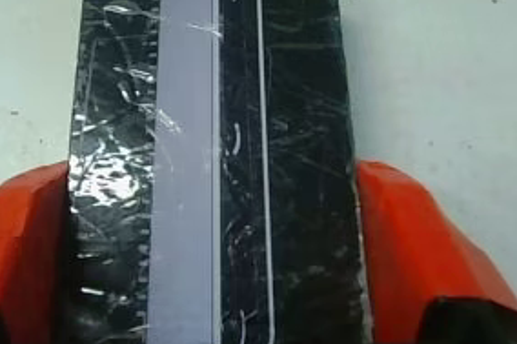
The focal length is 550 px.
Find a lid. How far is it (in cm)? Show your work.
Pixel: (206, 80)
Edge pixels: (72, 151), (352, 141)
Apparent span = √((352 - 72)² + (151 - 141)²) = 280 px
Real span ≈ 6.2 cm
Distance = focal length × real span / apparent span = 550 × 6.2 / 280 = 12.2 cm
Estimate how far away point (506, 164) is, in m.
0.153
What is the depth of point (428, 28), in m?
0.169
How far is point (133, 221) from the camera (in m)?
0.116
